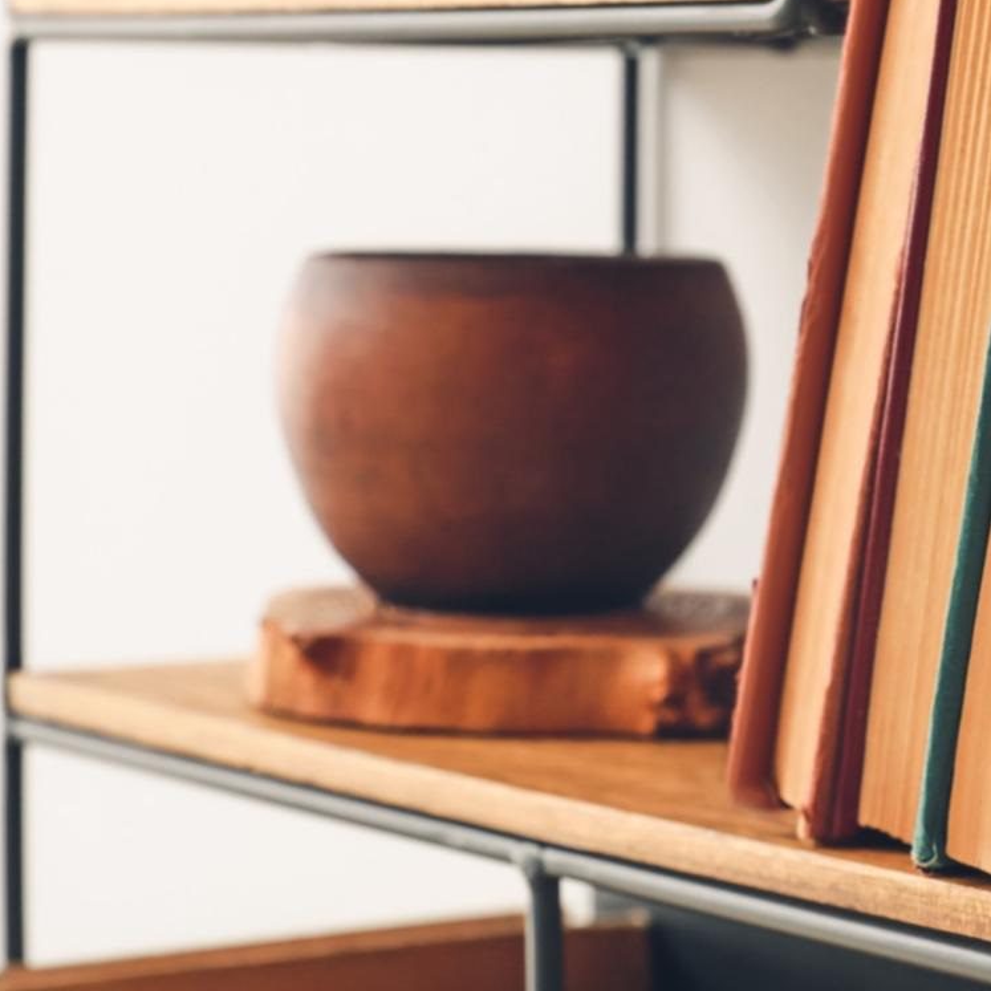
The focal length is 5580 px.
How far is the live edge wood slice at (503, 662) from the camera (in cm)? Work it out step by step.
Opposite edges: (257, 659), (739, 665)
True size ~ 9.2 cm
Size in pixels = sqrt((739 - 257)**2 + (665 - 659)**2) = 482 px
Distance from the camera = focal length * true size / size in pixels = 5580 * 9.2 / 482 = 106.5 cm
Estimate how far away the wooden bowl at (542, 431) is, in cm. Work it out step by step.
Opposite edges: (276, 408), (746, 408)
True size ~ 9.1 cm
Size in pixels = 746 - 276 = 470 px
Distance from the camera = focal length * true size / size in pixels = 5580 * 9.1 / 470 = 108.0 cm
